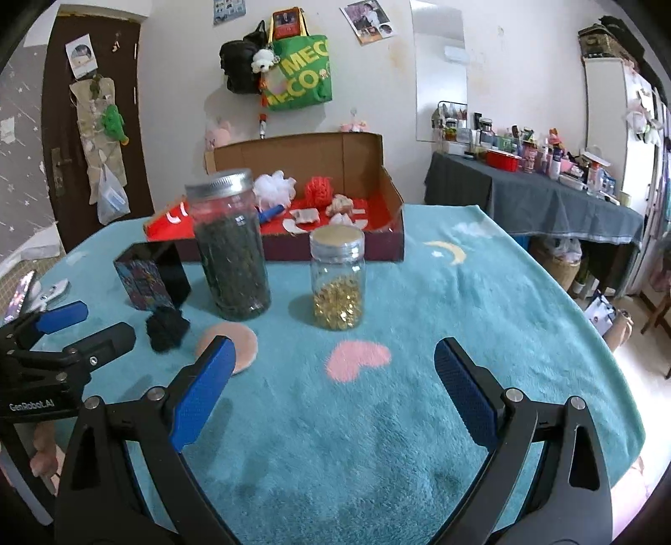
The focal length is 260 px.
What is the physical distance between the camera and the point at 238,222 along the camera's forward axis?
186 millimetres

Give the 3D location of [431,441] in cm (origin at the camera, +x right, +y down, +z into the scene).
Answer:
(5.8, 10.2, 11.9)

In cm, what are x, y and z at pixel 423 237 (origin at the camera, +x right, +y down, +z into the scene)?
(13.3, -4.5, 36.3)

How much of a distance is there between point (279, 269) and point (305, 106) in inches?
43.18

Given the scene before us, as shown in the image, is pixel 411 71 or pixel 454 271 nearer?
pixel 454 271

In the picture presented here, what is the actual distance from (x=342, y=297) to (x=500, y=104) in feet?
5.09

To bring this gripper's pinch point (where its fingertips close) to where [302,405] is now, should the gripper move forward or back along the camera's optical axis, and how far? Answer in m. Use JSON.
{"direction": "forward", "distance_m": 0.020}

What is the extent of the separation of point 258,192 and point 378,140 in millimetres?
242

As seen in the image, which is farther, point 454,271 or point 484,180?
point 484,180

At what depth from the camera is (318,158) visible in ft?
1.57

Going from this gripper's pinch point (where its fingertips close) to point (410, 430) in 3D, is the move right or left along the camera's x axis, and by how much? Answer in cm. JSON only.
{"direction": "right", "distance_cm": 4.5}

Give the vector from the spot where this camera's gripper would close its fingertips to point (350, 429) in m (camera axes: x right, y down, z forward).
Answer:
(0.009, 0.060, 0.004)

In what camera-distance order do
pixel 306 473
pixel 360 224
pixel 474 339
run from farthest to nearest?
1. pixel 360 224
2. pixel 474 339
3. pixel 306 473

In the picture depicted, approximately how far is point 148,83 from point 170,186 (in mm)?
783

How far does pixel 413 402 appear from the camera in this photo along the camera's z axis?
0.14 m

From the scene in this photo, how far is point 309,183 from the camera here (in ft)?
1.46

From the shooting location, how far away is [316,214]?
0.40 metres

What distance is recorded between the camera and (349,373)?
0.559 ft

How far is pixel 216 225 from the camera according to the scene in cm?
17.7

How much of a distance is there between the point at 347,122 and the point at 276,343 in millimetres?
1287

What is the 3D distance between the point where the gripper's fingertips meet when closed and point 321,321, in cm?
8.8

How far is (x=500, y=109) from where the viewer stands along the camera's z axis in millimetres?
1022

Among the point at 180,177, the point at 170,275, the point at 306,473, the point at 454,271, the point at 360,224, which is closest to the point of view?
the point at 306,473

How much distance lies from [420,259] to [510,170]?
0.92 m

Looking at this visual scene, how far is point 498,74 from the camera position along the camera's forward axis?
2.990ft

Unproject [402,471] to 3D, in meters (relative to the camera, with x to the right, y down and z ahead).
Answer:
(0.038, 0.111, 0.105)

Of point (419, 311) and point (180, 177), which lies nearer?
point (419, 311)
